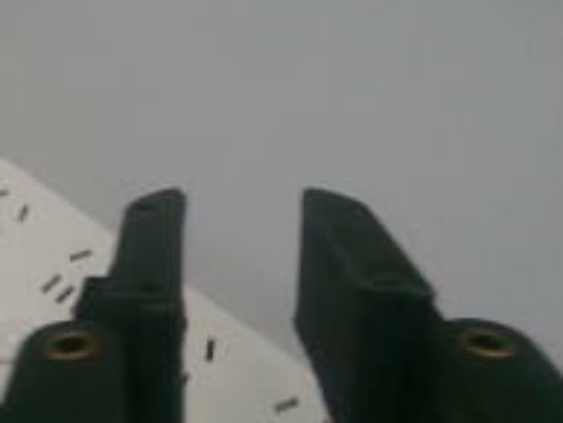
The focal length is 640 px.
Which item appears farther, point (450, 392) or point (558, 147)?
point (558, 147)

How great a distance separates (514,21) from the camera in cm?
39.6

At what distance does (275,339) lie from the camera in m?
0.240

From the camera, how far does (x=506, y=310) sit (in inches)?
10.47

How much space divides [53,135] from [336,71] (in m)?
0.152

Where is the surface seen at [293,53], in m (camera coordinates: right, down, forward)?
(0.005, -0.085, 0.348)

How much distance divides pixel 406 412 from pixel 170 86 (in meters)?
0.259

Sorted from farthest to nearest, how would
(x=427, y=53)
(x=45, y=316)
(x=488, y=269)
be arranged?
(x=427, y=53), (x=488, y=269), (x=45, y=316)

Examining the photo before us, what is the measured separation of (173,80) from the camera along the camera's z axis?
320 mm

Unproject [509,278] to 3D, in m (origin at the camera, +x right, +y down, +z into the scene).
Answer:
(0.090, 0.027, 0.276)

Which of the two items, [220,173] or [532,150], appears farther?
[532,150]

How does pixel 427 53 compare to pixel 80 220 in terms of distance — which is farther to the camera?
pixel 427 53

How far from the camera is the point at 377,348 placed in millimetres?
82

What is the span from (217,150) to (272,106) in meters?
0.043

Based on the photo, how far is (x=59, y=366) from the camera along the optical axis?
67 mm

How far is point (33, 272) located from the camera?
20.3 centimetres

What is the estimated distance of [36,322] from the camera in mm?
193

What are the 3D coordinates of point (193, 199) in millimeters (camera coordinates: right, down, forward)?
(-39, -5, 274)

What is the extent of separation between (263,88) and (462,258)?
4.95 inches

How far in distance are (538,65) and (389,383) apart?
0.330 meters

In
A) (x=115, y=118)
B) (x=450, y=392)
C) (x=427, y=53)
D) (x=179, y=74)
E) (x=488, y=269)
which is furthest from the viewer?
(x=427, y=53)

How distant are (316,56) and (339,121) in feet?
0.163

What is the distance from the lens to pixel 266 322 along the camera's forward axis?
0.244 metres
